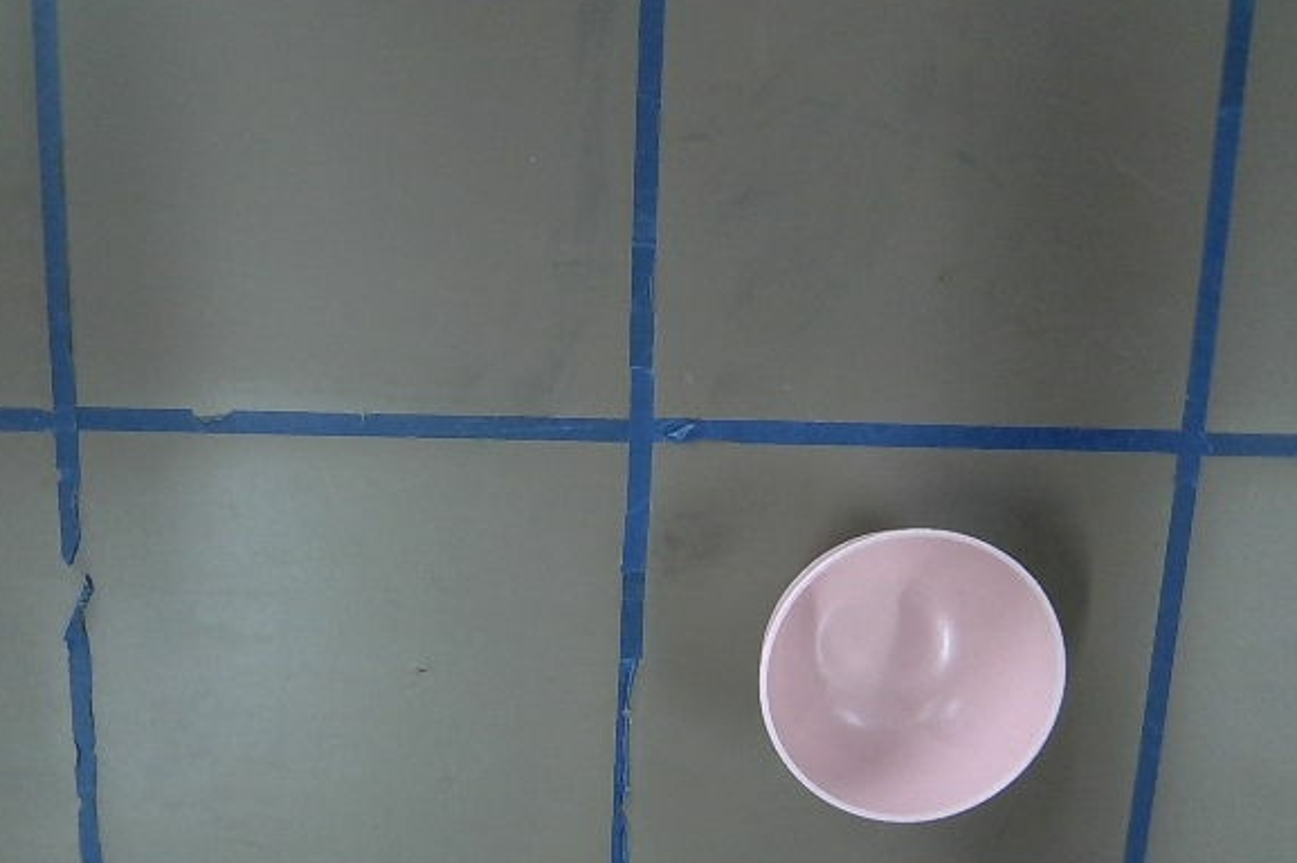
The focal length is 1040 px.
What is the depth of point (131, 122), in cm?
41.9
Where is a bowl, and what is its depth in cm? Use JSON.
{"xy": [915, 657], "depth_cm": 45.8}
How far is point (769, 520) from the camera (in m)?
0.45
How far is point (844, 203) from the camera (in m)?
0.42
